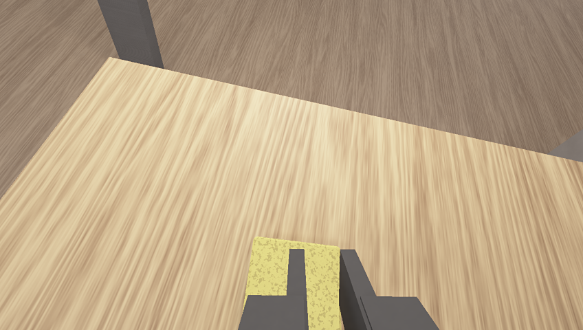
[request] Say whether the spot at pixel column 221, row 175 sits closer to the lens than the sponge at pixel column 317, row 277 does.
[reply] No
[request] Is the spot at pixel column 366, row 22 more than 0.8 meters from where the picture was taken?
[reply] Yes
[request] Looking at this photo, what's the depth of the spot at pixel column 420, row 171? Answer in a sentence.
[reply] From where the picture was taken, the spot at pixel column 420, row 171 is about 0.329 meters away.
[request] camera to the spot at pixel column 243, row 137 distance pls
Answer in a sentence.
[reply] Measured from the camera, the spot at pixel column 243, row 137 is 0.321 meters away.
[request] Depth reading at the spot at pixel column 504, row 219? Answer in a sentence.
[reply] Judging by eye, the spot at pixel column 504, row 219 is 0.311 meters from the camera.
[request] Not the pixel distance, the real one: how far is the spot at pixel column 504, row 219 from the spot at pixel column 221, row 175? Answer in a sentence.
[reply] Going straight from the spot at pixel column 504, row 219 to the spot at pixel column 221, row 175 covers 0.278 meters.
[request] What is the distance between the camera and the spot at pixel column 384, row 274? Answer in a sentence.
[reply] The distance from the camera to the spot at pixel column 384, row 274 is 0.265 meters.
[request] What depth does the camera see the spot at pixel column 217, row 15 at? Answer in a sentence.
[reply] Along the camera's viewing axis, the spot at pixel column 217, row 15 is 1.713 meters out.
